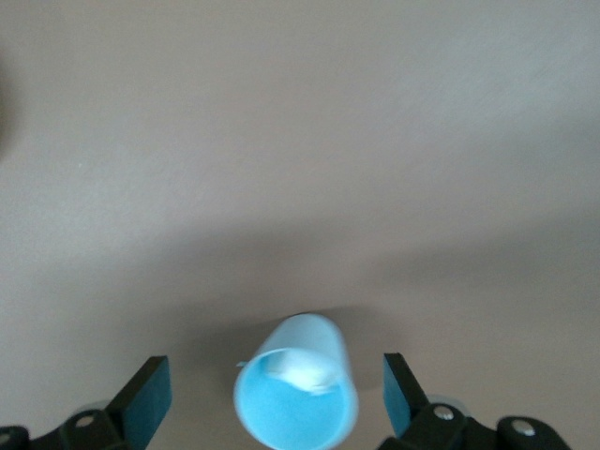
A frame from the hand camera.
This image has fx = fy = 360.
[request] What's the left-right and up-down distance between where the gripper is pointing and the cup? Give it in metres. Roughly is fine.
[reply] To center the cup on the tool axis, the gripper moves 0.01 metres to the right and 0.07 metres down.
